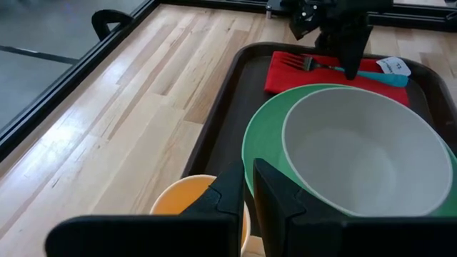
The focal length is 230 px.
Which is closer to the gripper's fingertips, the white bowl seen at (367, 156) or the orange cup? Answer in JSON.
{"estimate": "orange cup"}
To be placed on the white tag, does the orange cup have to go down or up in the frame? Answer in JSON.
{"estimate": "up"}
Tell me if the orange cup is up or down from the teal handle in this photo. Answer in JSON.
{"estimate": "down"}
